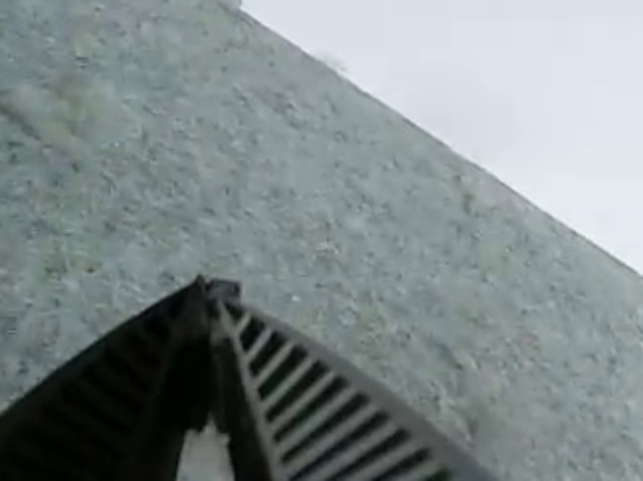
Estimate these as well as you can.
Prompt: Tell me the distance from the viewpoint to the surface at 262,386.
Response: 105 millimetres

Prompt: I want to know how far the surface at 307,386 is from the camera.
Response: 105 millimetres

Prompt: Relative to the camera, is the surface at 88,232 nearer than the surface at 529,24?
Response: yes

